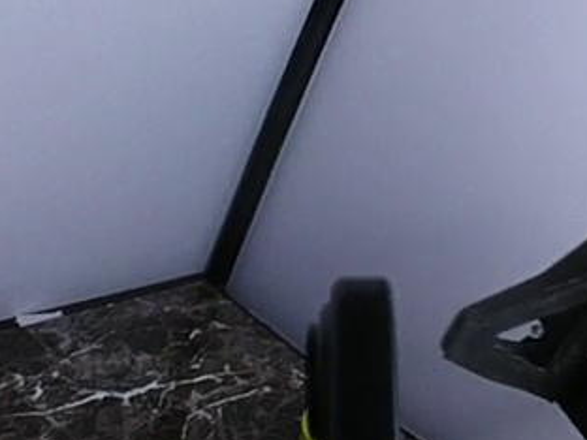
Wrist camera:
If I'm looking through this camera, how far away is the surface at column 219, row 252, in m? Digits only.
1.02

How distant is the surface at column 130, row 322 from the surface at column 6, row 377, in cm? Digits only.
20

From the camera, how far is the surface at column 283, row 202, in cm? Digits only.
97

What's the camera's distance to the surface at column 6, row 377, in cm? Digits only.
62

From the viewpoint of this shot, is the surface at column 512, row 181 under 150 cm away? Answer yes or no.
Yes.

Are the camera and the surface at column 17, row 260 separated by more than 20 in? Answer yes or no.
Yes.

